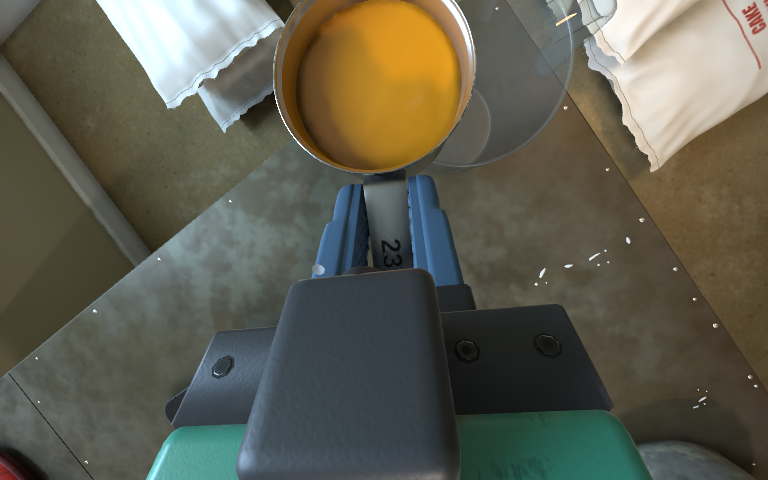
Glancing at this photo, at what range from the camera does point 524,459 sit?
0.135 ft

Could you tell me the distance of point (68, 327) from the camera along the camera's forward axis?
39.7cm

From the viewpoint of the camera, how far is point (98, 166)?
1.238m

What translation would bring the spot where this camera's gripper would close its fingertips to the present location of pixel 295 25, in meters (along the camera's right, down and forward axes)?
(-0.038, -0.069, -0.008)

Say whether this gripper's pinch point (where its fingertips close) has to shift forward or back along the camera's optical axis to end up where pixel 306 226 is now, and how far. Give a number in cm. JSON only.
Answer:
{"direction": "forward", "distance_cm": 21.7}

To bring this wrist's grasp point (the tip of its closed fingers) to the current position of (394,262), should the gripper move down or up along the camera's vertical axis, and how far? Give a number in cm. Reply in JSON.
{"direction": "down", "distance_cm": 2.8}

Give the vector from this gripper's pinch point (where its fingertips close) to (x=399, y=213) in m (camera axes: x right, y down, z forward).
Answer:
(0.004, 0.008, -0.012)

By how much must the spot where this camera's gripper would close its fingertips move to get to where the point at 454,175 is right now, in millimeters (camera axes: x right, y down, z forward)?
(76, -52, 193)

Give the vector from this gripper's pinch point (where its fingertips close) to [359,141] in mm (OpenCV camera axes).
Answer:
(-13, -26, 5)

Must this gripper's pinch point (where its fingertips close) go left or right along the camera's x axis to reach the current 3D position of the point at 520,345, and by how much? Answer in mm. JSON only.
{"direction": "right", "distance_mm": 23}

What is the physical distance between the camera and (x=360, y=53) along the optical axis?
0.128 metres

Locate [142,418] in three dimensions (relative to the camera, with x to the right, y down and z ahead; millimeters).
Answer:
(-334, 247, 402)

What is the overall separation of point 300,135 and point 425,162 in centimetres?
5.7

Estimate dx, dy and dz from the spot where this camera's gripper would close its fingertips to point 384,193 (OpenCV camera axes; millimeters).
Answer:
(-2, 0, -11)

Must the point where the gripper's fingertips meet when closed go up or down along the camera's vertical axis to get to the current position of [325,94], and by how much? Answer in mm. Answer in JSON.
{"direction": "up", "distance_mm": 47}

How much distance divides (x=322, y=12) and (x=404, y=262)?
0.111 meters

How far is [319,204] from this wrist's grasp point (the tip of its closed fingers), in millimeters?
227

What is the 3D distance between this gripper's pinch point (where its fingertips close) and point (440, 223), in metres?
0.039

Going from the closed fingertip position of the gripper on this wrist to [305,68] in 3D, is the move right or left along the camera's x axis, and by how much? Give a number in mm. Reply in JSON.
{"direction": "left", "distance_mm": 37}

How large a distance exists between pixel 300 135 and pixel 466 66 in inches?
2.83
